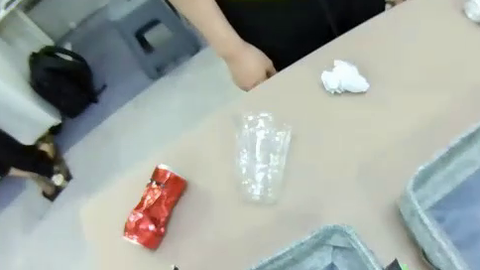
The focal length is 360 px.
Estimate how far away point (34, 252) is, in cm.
186.6
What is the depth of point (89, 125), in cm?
201.7
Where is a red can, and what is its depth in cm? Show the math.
Position in the image: (153, 219)
Edges: (137, 244), (173, 172)
Size in pixels = √((173 − 137)² + (244 − 172)²) = 80 px
Actual size ≈ 12.0 cm
Depth = focal length × actual size / size in pixels = 360 × 12.0 / 80 = 54.0 cm
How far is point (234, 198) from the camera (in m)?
0.529
